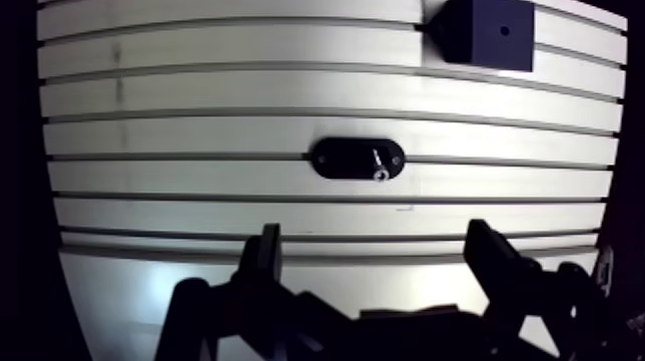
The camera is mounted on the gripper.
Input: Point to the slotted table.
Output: (x=185, y=89)
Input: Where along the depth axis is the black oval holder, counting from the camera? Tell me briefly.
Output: Approximately 41.8 centimetres.
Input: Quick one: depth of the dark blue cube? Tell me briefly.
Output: Estimated at 32.9 centimetres.
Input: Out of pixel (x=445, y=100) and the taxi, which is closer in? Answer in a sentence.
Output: I can't spot any taxi.
